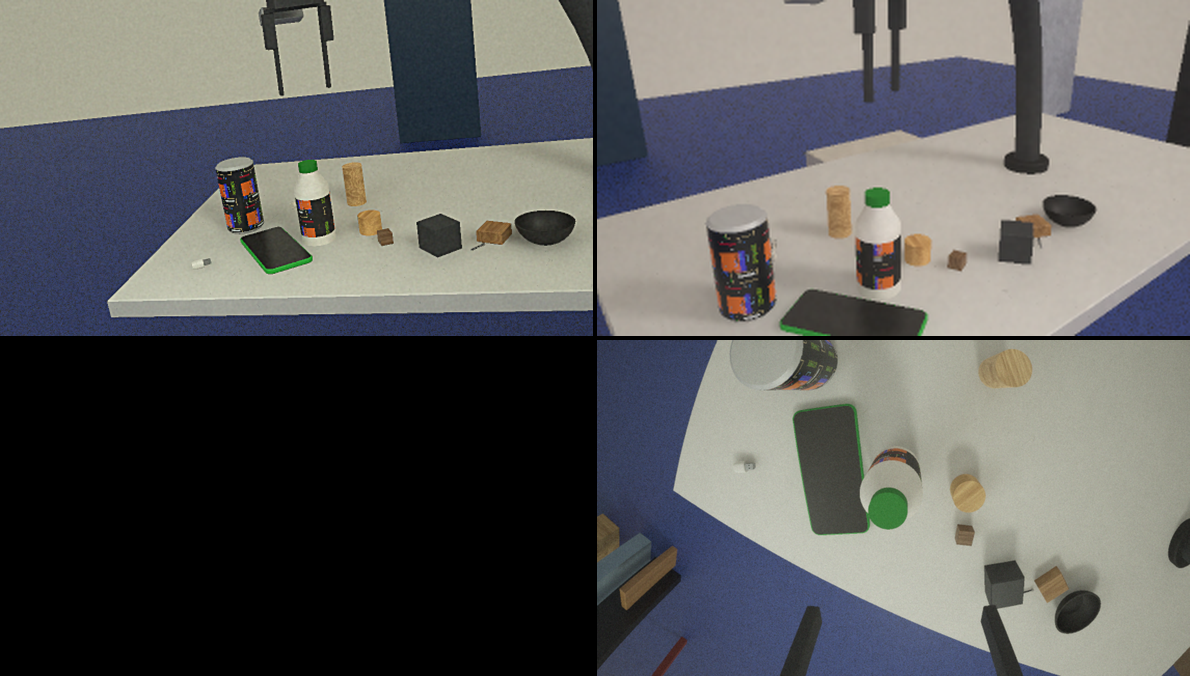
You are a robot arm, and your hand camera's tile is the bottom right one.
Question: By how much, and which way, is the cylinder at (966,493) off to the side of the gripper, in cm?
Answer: Should be 7cm right.

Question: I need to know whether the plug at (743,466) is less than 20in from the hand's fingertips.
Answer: Yes

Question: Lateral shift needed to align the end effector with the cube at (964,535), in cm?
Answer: It comes to 8cm right.

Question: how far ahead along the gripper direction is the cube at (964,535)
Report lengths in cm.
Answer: The cube at (964,535) is 22cm ahead.

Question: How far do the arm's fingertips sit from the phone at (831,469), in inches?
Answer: Close to 10in.

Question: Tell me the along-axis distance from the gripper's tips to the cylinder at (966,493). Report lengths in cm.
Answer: Approx. 21cm.

